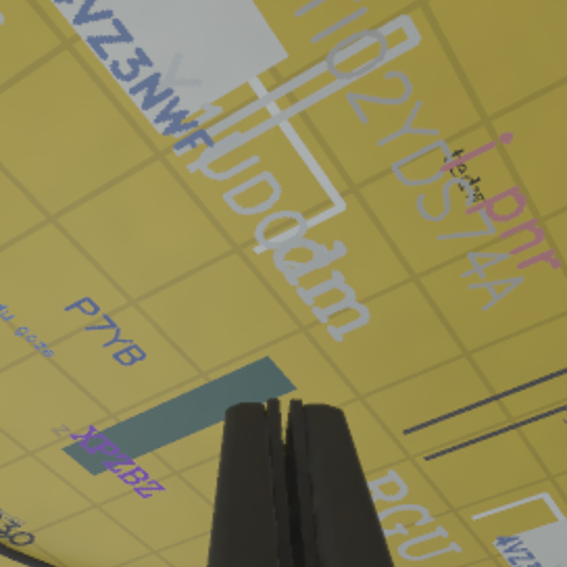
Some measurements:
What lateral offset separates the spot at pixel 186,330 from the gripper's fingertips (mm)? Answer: Left by 14 mm
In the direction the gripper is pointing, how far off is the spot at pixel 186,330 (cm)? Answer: 11.1 cm
